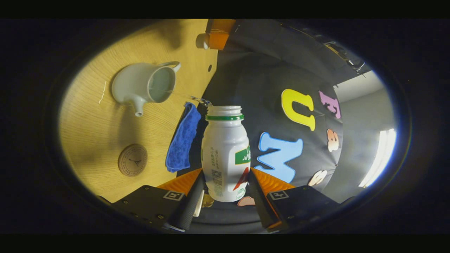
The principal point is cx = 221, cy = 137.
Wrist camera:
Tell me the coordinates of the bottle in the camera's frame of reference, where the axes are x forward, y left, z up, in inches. (4.1, -0.1, -0.4)
